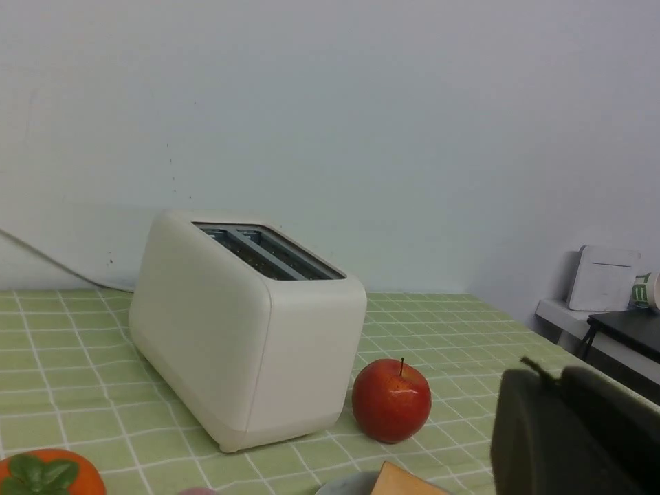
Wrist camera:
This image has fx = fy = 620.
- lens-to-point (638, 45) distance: 1155 mm.
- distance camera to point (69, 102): 689 mm.
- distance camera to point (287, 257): 610 mm.
